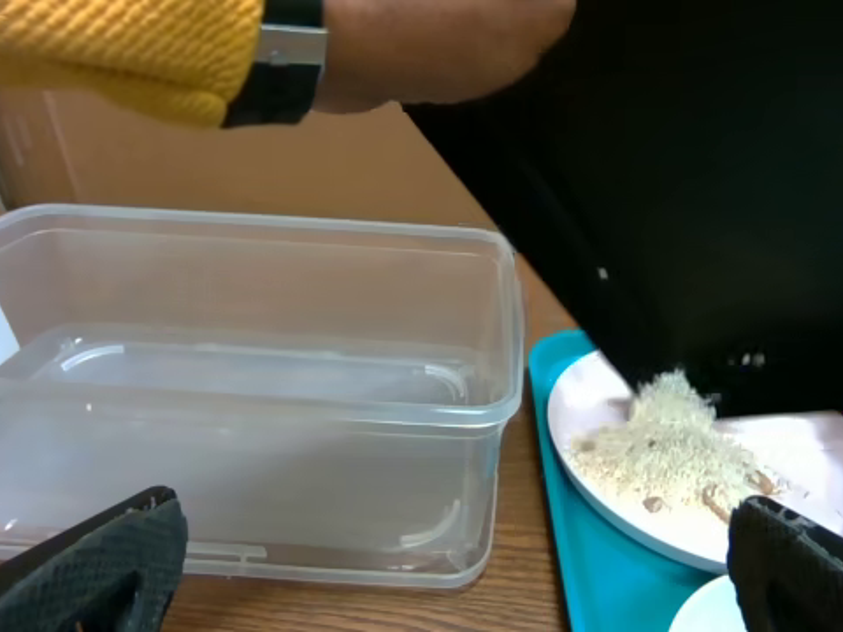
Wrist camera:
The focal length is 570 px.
Q1. one word, left or right: which side of the plate at 828,501 is the rice at 670,446 on in the picture?
A1. Left

Q2. If someone slid the black tray at 775,195 over to the plate at 828,501, would it travel up or down in the frame?
A2. Down

Q3. If the gripper were moved 100 mm forward, would its fingertips pass beyond the rice at 670,446? (yes/no)
A3. No

Q4. If the black tray at 775,195 were moved to the right, would it end up farther from the gripper? (yes/no)
A4. Yes

